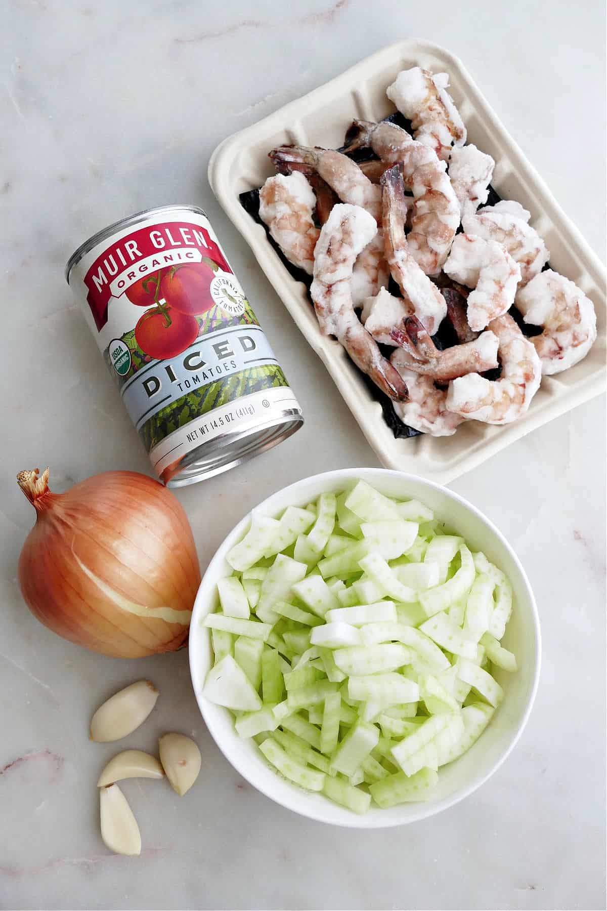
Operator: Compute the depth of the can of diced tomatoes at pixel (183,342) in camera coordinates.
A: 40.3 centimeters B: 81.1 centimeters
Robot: A: 40.3 centimeters
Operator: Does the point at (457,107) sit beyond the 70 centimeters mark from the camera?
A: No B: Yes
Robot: A: No
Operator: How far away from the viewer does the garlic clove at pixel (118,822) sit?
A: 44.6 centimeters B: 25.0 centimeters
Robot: A: 44.6 centimeters
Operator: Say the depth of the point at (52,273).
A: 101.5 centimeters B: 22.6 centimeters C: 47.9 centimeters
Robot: C: 47.9 centimeters
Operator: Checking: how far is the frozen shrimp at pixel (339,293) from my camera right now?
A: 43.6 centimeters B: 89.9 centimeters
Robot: A: 43.6 centimeters
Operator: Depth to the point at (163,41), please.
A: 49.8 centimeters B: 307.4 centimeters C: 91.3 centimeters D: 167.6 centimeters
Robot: A: 49.8 centimeters
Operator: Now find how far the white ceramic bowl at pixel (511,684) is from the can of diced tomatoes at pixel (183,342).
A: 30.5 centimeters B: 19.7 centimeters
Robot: B: 19.7 centimeters
